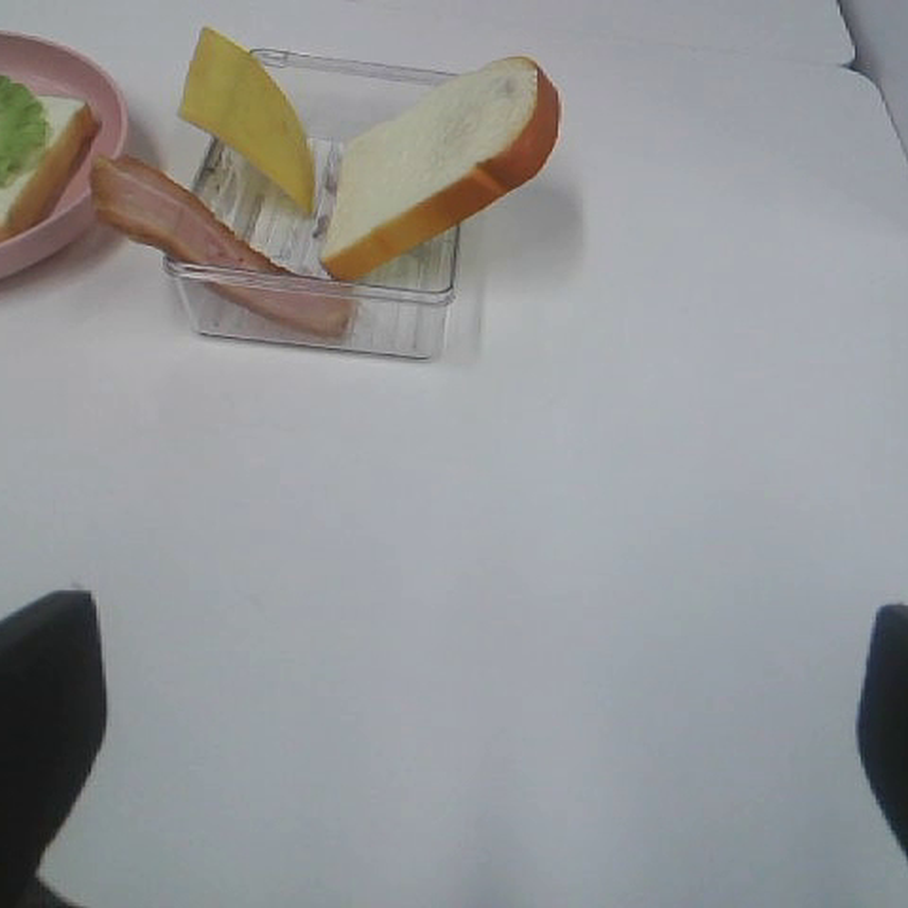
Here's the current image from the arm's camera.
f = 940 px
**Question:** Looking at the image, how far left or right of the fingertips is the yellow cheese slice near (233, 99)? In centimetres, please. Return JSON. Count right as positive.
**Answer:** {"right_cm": -12.4}

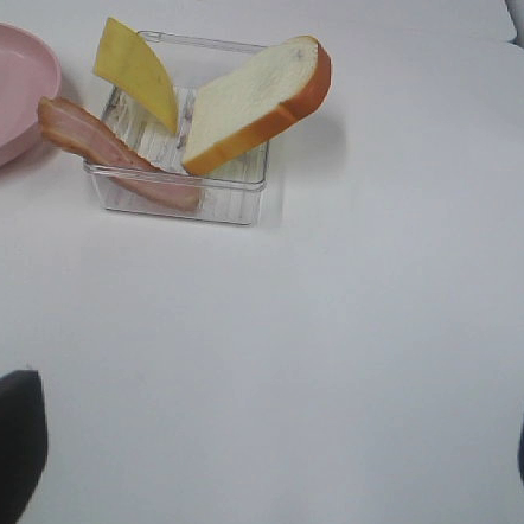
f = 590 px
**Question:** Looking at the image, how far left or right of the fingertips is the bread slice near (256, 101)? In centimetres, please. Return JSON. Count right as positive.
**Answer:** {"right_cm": -1.7}

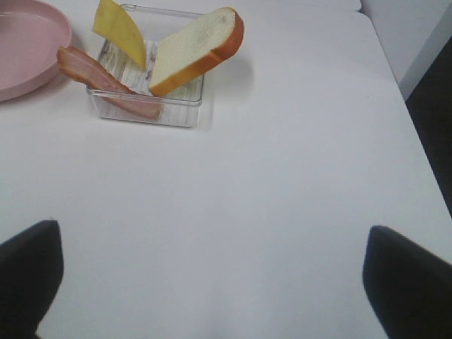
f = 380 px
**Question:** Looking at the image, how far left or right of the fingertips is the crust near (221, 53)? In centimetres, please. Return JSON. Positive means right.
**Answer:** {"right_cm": 1.2}

